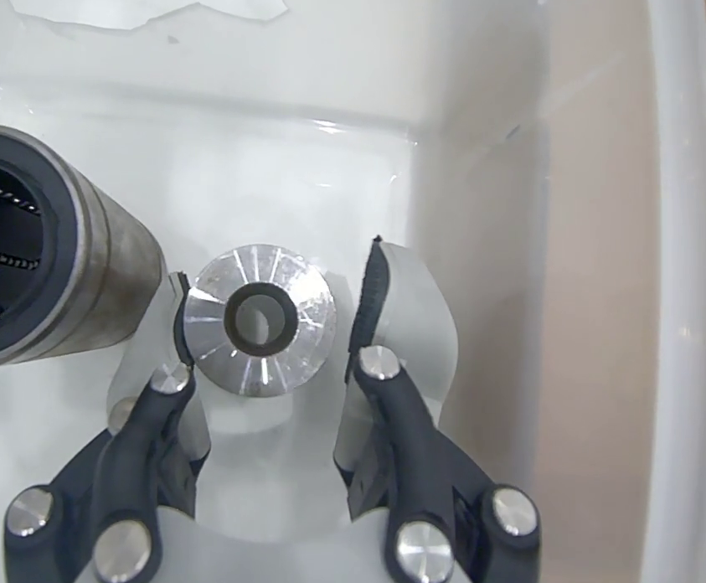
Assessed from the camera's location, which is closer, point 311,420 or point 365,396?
point 365,396

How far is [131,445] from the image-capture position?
7.0 cm

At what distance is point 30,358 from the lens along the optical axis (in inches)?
3.12

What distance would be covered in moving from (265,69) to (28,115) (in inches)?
3.79

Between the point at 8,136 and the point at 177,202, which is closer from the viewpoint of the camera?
the point at 8,136

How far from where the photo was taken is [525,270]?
10.1 centimetres

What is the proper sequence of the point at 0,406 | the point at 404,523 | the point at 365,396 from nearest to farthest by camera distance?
1. the point at 404,523
2. the point at 365,396
3. the point at 0,406

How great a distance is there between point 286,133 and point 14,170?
0.100m

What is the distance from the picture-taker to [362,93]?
0.470 ft

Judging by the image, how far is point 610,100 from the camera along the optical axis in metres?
0.080

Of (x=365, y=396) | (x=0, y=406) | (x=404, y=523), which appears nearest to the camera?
(x=404, y=523)

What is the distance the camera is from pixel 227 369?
9.4 centimetres

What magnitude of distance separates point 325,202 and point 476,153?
5.7 centimetres

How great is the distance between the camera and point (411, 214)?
0.162 m

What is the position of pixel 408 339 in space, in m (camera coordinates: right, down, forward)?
(0.013, 0.012, 0.101)

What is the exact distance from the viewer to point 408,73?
13.2 cm

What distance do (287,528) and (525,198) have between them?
5.34 inches

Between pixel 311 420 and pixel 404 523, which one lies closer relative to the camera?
pixel 404 523

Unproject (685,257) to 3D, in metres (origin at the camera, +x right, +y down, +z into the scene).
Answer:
(0.053, -0.005, 0.068)

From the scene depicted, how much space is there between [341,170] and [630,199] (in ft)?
0.343

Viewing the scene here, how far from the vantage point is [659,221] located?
2.73 inches

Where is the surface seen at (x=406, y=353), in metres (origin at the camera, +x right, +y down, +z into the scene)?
(0.012, 0.015, 0.101)
